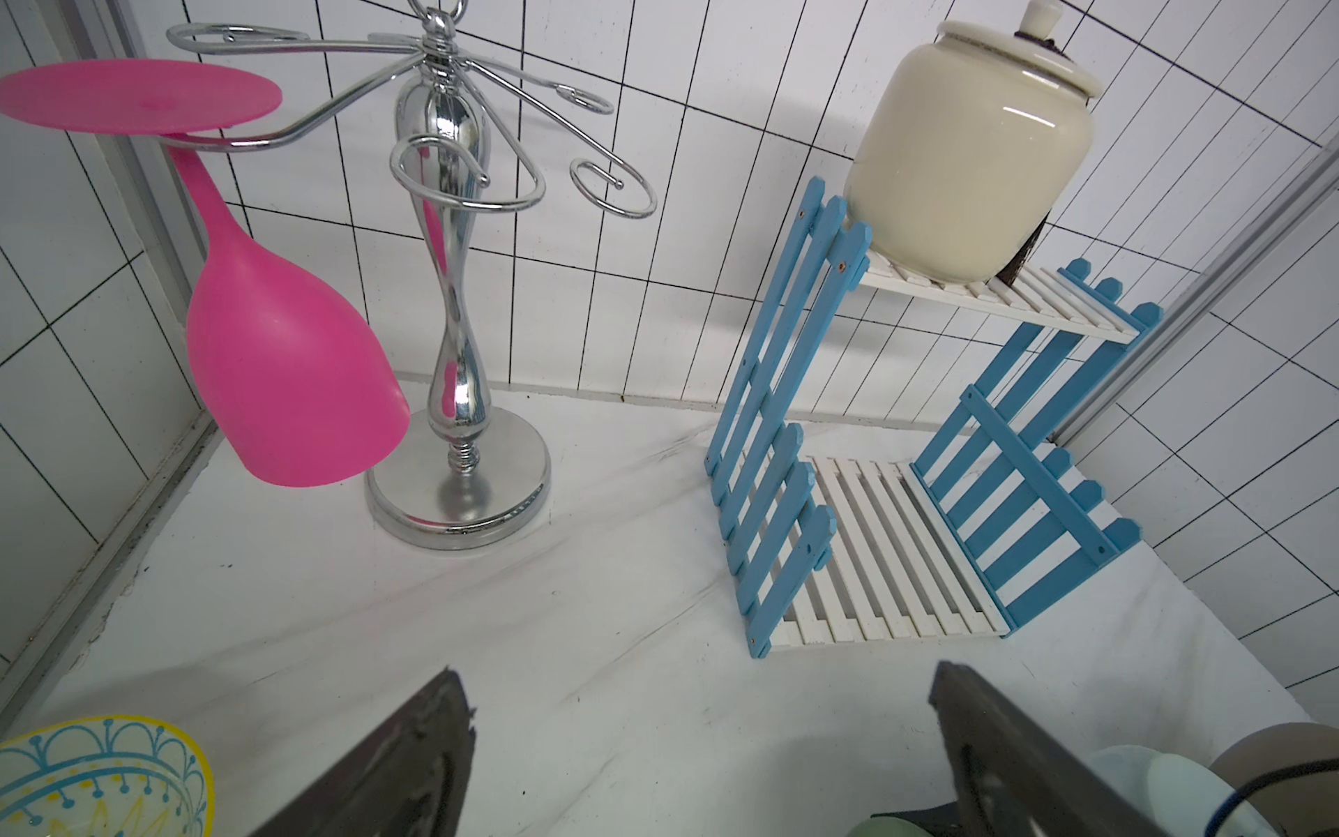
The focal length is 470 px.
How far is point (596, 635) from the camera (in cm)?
36.1
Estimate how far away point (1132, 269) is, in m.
0.630
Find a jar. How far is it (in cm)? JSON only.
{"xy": [978, 137], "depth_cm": 25.5}
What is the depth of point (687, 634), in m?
0.384
